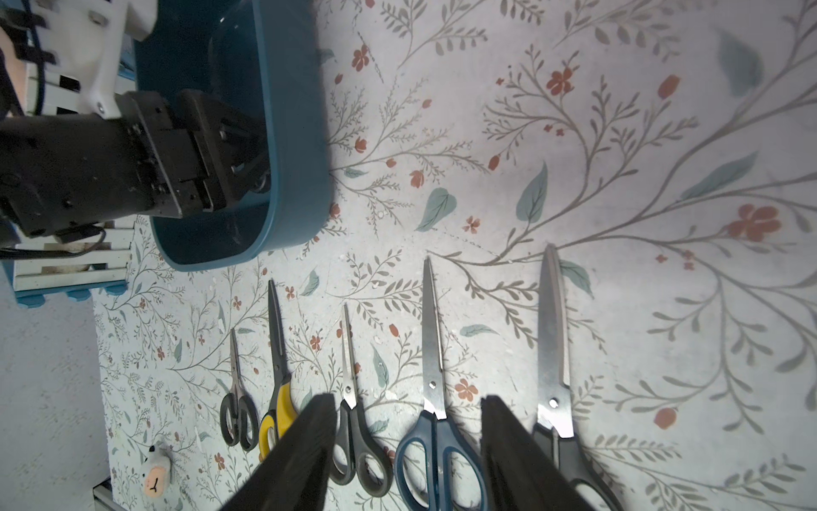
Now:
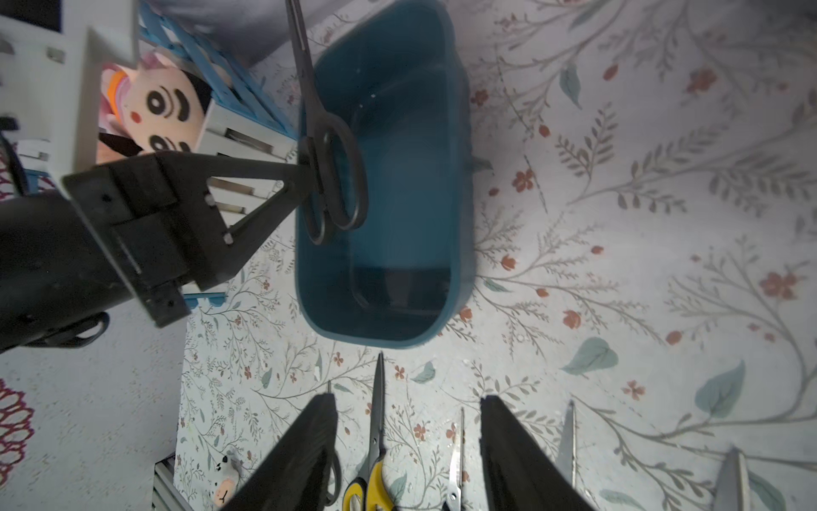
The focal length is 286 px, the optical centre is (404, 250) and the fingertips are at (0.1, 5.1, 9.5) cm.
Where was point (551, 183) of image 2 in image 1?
[383, 52]
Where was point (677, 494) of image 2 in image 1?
[514, 305]
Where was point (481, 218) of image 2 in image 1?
[332, 109]
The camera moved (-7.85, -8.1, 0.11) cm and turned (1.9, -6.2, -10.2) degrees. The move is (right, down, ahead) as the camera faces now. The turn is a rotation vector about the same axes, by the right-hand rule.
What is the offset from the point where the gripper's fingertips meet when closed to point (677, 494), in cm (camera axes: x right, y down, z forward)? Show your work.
In image 1: (514, 305)
Lens distortion: small, but non-square pixels can throw off triangulation
Depth by eye ~ 16.4 cm
Right of the camera ~ 15.7 cm
Down from the camera ~ 13.1 cm
Offset = (right, down, depth) - fingertips = (15.7, 13.1, 16.4) - (0.1, 5.1, 9.5) = (15.6, 8.0, 6.9) cm
Would the fingertips close on that exact spot? no
